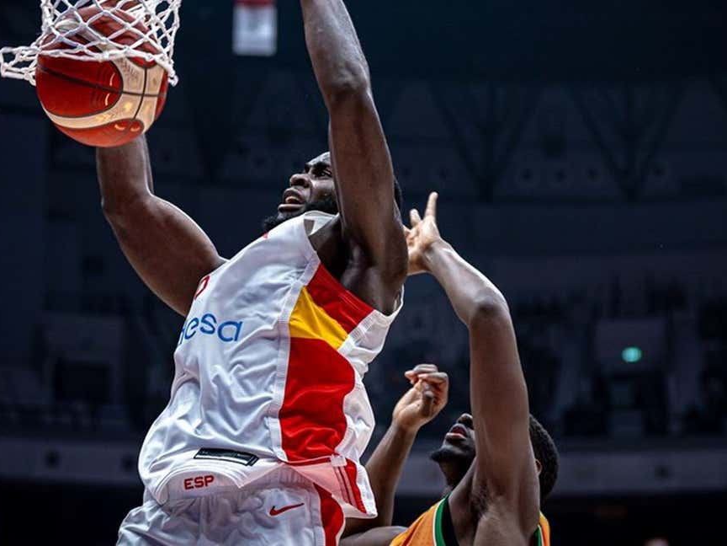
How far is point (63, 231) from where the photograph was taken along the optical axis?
2205 cm

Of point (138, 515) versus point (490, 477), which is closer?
point (138, 515)

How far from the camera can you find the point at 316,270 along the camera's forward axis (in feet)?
9.91

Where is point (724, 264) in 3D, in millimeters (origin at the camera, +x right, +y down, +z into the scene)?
(6294, -154, 23125)

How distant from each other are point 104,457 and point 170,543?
16.6 metres

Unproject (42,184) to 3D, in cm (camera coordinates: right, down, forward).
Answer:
(-528, -145, 2159)

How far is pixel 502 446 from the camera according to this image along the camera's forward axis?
147 inches

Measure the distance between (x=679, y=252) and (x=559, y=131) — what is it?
3.07m

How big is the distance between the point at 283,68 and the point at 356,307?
2051 centimetres

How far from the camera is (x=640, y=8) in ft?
69.6

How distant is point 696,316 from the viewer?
22.6m

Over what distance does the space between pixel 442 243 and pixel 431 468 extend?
52.5ft

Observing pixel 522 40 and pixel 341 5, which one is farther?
pixel 522 40

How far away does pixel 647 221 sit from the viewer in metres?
23.7

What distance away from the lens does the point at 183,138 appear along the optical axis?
23.1 meters

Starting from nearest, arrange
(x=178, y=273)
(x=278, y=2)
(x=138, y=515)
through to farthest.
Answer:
1. (x=138, y=515)
2. (x=178, y=273)
3. (x=278, y=2)

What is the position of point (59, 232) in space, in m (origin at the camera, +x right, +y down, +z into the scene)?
(-5.10, -0.67, 21.98)

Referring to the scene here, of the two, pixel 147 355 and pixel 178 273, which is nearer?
pixel 178 273

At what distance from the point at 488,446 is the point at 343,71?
4.18 ft

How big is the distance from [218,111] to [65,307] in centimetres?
424

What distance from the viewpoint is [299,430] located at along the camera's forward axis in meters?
2.84

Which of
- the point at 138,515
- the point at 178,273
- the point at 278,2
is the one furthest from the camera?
the point at 278,2

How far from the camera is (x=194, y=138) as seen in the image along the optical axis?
76.0ft
